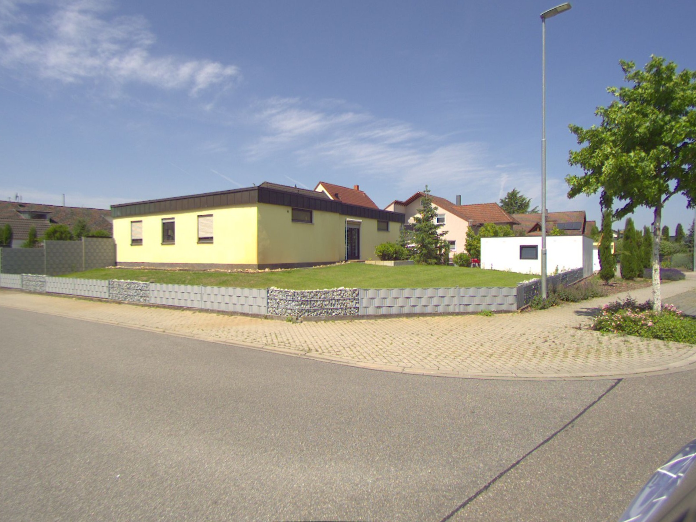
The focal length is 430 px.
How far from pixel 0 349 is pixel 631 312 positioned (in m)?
11.8

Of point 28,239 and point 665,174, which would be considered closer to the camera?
point 665,174

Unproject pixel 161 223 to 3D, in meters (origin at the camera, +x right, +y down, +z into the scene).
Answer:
(-9.92, -1.91, 22.33)

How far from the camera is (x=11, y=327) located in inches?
381

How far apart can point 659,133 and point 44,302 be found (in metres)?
18.7

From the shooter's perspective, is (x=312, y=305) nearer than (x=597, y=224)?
Yes

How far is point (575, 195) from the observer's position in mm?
10525

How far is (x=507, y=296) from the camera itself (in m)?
11.1

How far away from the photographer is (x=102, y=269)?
2273 centimetres

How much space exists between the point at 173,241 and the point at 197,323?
13.3 meters

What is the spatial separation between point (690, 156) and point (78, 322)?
14.2m

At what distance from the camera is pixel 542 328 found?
9.08m

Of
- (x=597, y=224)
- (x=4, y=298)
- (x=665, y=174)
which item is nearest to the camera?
(x=665, y=174)

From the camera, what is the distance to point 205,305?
1186cm

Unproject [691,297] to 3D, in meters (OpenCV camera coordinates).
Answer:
(11.98, 1.22, 15.80)

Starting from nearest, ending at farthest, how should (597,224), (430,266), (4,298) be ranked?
(4,298), (430,266), (597,224)

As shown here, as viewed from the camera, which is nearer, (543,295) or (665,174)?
(665,174)

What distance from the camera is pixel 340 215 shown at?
79.7 ft

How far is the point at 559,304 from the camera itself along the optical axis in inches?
499

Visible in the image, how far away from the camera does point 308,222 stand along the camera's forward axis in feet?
70.3

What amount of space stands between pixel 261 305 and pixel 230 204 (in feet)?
32.4

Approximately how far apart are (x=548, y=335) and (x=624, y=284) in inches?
615

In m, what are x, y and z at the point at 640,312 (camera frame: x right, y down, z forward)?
(5.88, 0.99, 9.07)
